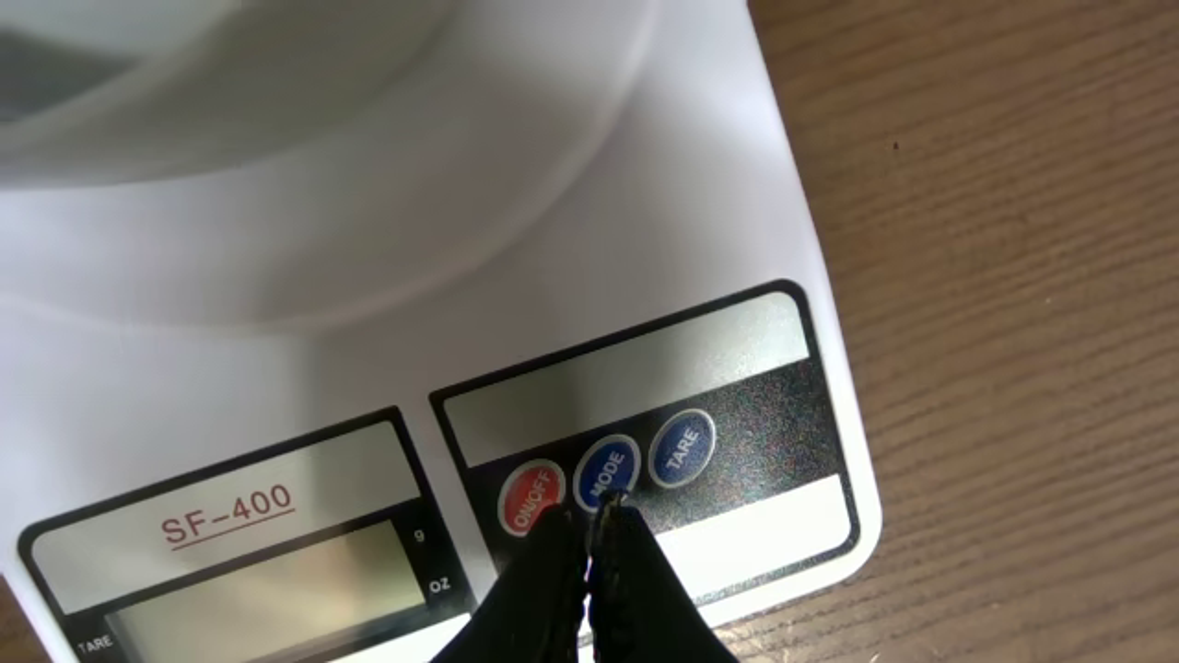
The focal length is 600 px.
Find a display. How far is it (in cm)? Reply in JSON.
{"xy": [277, 581], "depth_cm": 10.6}
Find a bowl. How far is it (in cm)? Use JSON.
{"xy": [277, 127], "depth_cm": 9.2}
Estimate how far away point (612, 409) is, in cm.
10.7
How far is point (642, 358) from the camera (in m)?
0.105
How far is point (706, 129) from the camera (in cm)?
10.2
